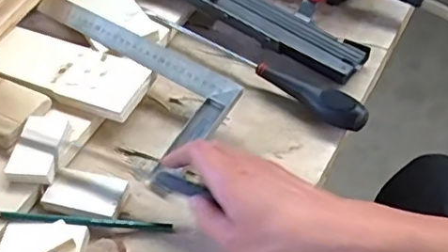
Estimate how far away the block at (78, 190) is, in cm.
51.2
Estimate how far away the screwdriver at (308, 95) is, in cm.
59.2
